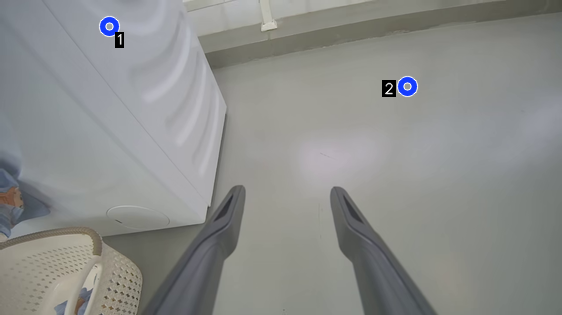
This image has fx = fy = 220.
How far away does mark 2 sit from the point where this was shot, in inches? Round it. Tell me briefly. Maybe 23 in.
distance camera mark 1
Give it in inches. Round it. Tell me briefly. That's 10 in.
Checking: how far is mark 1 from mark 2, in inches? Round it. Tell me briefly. Straight line: 26 in.
